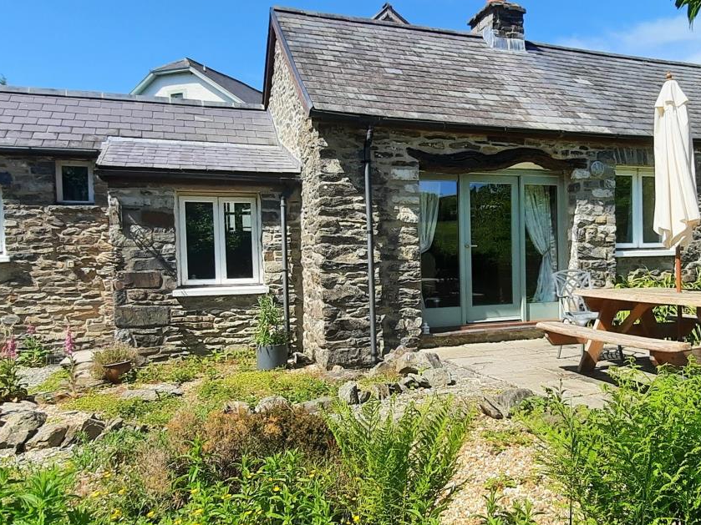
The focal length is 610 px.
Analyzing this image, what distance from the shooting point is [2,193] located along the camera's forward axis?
39.0ft

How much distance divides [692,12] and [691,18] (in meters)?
0.03

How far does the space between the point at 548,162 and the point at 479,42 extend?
12.5ft

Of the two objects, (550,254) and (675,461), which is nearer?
(675,461)

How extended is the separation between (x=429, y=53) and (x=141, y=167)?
544cm

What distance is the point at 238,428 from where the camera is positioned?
439 cm

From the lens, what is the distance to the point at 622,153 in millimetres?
10284

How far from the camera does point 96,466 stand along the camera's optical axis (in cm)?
432

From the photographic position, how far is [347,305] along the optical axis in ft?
30.3

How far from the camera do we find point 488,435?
5.15 meters

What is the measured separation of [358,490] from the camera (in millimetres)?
3440

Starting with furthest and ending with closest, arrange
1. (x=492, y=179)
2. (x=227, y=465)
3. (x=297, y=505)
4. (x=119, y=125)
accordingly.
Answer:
(x=119, y=125) → (x=492, y=179) → (x=227, y=465) → (x=297, y=505)

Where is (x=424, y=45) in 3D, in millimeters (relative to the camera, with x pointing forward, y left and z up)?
(11718, -1557, 4151)

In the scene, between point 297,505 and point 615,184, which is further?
point 615,184

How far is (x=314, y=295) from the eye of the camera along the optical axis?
31.4ft

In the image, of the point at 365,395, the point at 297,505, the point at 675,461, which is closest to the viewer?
the point at 675,461

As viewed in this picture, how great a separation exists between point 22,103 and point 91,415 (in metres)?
8.65

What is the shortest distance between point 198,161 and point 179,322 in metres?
2.75

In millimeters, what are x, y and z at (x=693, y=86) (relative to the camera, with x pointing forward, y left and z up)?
(12732, -7830, 4002)

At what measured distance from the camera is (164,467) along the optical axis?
399cm

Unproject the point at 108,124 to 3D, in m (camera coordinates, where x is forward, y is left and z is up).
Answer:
(12.88, 4.46, 2.63)

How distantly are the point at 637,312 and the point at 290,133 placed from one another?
7.48 metres

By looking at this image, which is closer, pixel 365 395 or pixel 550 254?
pixel 365 395
